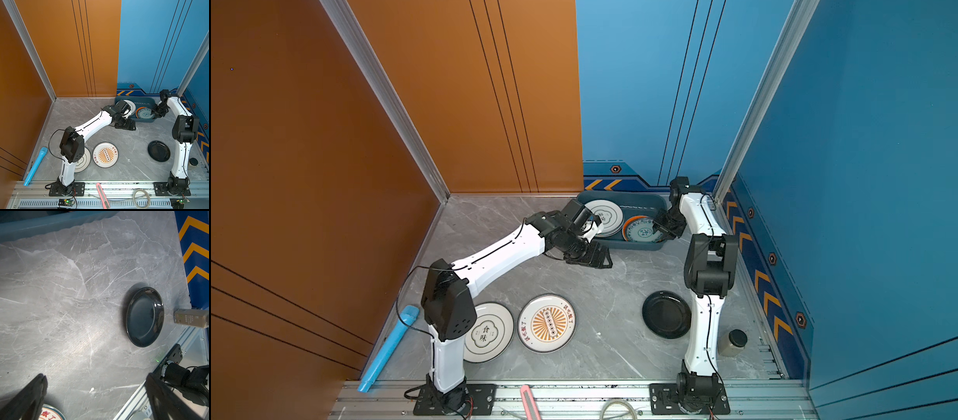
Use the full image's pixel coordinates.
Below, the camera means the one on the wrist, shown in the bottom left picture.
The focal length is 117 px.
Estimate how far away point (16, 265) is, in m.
0.183
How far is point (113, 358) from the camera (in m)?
0.294
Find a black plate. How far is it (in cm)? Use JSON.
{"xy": [144, 317], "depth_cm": 33.2}
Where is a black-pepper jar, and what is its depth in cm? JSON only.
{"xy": [193, 318], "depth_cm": 35.8}
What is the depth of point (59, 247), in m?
0.210
